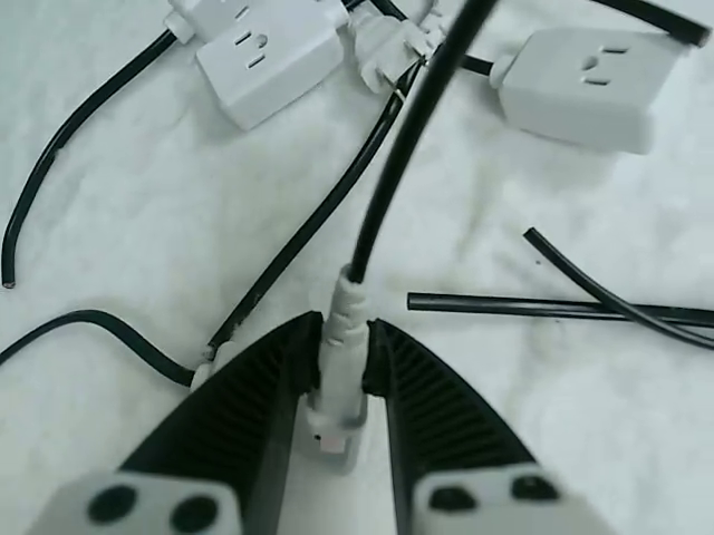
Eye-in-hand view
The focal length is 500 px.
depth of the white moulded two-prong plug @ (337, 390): 13 cm
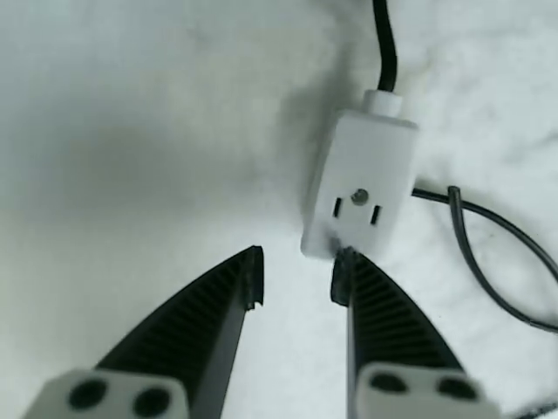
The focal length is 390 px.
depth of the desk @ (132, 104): 13 cm
